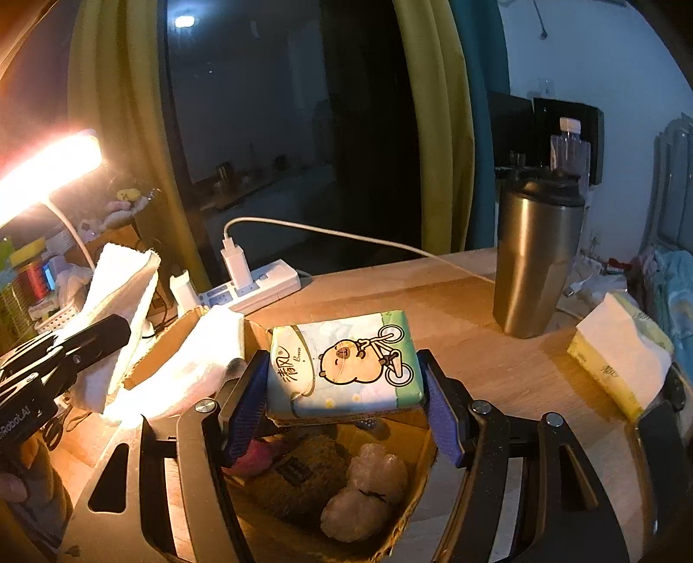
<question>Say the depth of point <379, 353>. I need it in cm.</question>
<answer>The distance from the camera to point <379, 353> comes out to 10.5 centimetres.</answer>
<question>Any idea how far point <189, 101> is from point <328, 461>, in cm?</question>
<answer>The direct distance between point <189, 101> and point <328, 461> works out to 74.6 centimetres.</answer>
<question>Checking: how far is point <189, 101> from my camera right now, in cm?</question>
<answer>The camera sees point <189, 101> at a depth of 46.5 centimetres.</answer>
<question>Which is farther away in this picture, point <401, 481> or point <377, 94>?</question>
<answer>When point <401, 481> and point <377, 94> are compared by camera distance, the farther is point <377, 94>.</answer>
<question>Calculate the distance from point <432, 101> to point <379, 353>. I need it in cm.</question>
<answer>Point <432, 101> and point <379, 353> are 76.3 centimetres apart.</answer>
